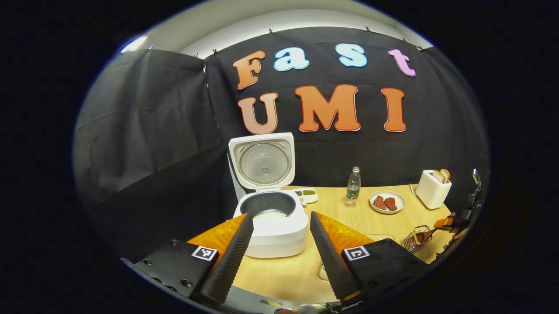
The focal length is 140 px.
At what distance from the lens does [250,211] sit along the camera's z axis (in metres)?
0.537

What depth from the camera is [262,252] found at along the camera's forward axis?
34.3 centimetres

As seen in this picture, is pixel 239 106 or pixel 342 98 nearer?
pixel 342 98

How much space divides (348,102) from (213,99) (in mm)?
1030

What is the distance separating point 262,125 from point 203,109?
1.672 feet

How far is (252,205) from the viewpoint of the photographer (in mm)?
558

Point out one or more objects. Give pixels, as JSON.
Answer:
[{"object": "open rice cooker", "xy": [271, 218]}]

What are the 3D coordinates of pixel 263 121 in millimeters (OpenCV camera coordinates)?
(-110, -301, 925)

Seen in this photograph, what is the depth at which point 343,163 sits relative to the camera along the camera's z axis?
0.768 m

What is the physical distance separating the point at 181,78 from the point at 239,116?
24.82 inches

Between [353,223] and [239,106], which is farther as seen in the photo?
[239,106]

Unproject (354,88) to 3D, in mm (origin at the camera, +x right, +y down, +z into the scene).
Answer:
(401, -436, 578)

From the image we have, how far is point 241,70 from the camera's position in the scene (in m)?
0.841

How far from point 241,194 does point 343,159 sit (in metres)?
1.024

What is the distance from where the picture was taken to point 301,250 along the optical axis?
0.358 metres

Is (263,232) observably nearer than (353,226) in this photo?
Yes

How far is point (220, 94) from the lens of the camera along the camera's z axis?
3.236 ft

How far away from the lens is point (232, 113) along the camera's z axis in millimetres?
1041
